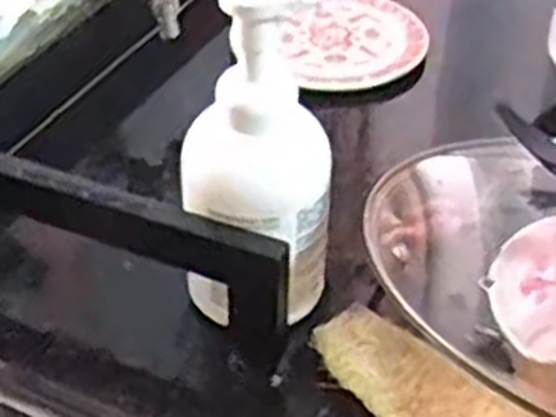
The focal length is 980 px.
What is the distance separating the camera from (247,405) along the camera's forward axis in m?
0.544

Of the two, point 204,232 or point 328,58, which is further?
point 328,58

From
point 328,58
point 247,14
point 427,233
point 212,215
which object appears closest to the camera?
point 247,14

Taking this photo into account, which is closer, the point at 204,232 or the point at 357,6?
the point at 204,232

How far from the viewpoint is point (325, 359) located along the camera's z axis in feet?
1.803

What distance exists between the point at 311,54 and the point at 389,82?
0.071 m

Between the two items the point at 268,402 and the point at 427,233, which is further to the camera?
the point at 427,233

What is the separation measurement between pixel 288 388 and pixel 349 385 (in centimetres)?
3.5

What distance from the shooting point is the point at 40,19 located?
73.2 centimetres

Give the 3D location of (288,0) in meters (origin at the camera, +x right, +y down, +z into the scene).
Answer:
(0.005, -0.100, 0.483)

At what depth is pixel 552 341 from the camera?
561mm

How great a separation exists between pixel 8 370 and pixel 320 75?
357 millimetres

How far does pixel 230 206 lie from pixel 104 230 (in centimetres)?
7.8

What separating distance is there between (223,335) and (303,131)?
0.133m

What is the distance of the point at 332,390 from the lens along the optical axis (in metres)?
0.535

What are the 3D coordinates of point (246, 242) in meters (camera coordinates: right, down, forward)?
(-0.017, 0.018, 0.509)

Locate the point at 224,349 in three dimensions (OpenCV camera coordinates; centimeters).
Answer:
(-3.1, 8.3, 57.4)

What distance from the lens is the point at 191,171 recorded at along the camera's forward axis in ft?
1.731

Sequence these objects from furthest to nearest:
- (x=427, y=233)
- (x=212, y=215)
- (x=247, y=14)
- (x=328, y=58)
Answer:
(x=328, y=58) → (x=427, y=233) → (x=212, y=215) → (x=247, y=14)

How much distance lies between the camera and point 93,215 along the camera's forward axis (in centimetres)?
54.5

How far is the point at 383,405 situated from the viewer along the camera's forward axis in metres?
0.519

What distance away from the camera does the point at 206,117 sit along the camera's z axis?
20.40 inches

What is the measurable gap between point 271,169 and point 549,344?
7.49 inches
